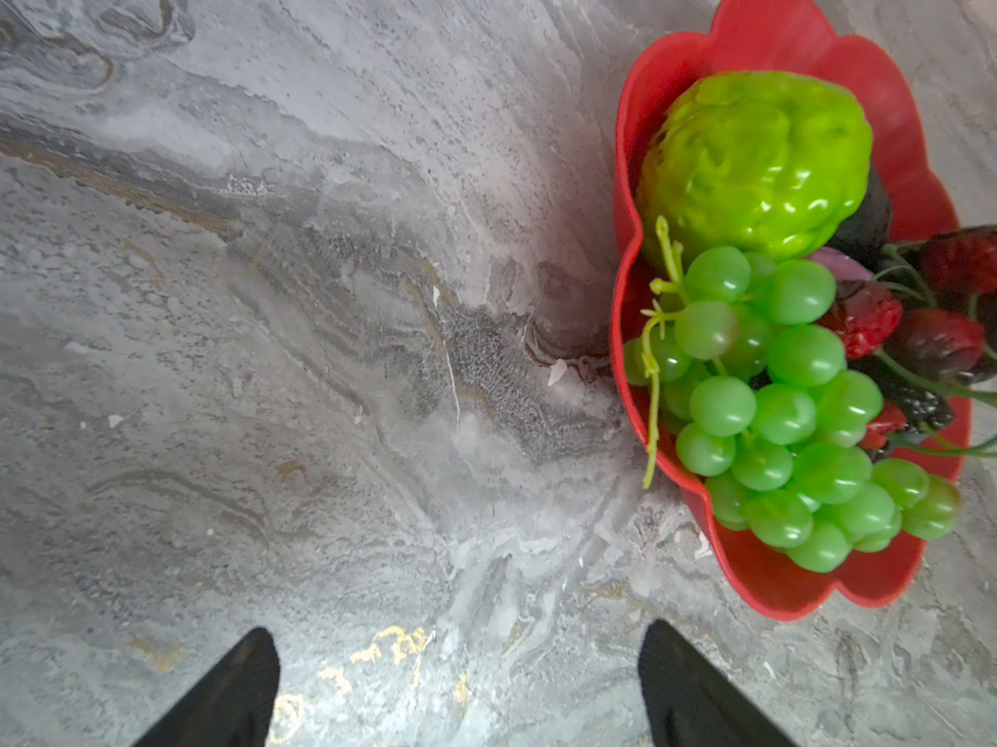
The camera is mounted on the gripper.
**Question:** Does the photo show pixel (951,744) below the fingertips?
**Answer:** yes

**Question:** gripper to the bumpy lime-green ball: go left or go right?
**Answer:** right

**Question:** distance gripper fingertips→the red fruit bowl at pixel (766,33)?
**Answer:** 0.254 metres

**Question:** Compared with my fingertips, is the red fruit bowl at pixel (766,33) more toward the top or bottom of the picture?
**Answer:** top

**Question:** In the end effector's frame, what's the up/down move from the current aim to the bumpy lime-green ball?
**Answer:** up: 0.084 metres

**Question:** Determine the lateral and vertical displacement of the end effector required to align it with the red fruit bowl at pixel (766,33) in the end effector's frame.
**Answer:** right: 0.134 metres, up: 0.135 metres

